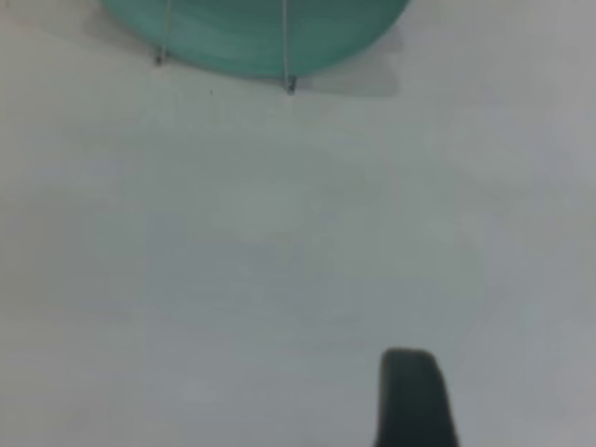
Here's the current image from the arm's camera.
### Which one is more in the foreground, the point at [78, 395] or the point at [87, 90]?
the point at [78, 395]

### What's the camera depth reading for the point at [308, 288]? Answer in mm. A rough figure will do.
471 mm

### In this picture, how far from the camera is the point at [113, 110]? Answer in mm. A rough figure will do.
517 mm

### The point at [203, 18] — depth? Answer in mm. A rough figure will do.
544 mm

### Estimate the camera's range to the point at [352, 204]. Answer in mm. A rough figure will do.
502 mm

